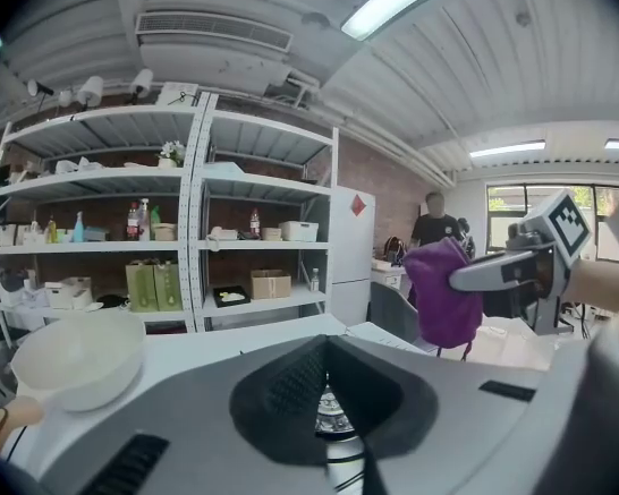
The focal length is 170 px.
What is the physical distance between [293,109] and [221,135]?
99.3 centimetres

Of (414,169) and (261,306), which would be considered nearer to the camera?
(261,306)

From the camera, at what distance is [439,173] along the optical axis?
2.837 metres

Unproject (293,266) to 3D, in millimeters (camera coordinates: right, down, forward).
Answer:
(-183, 213, 1893)

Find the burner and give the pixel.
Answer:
(330,412)

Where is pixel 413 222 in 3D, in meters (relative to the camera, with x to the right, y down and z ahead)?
(2.054, -0.515, 3.060)

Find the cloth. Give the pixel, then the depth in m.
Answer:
[443, 295], 0.165 m

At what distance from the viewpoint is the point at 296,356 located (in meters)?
0.080

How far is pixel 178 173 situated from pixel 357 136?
2.106 metres

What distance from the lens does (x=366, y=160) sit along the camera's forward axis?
238.4 cm

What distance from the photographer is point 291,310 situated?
1890mm

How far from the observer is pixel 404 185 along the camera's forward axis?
2863mm

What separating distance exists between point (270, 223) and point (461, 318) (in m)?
1.755

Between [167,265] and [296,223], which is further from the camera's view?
[296,223]

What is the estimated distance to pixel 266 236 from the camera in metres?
1.173

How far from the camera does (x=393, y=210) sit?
2733 millimetres

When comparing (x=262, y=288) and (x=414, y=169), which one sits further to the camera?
(x=414, y=169)

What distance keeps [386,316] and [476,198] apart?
438.9 centimetres

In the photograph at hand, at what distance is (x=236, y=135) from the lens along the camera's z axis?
1191 mm
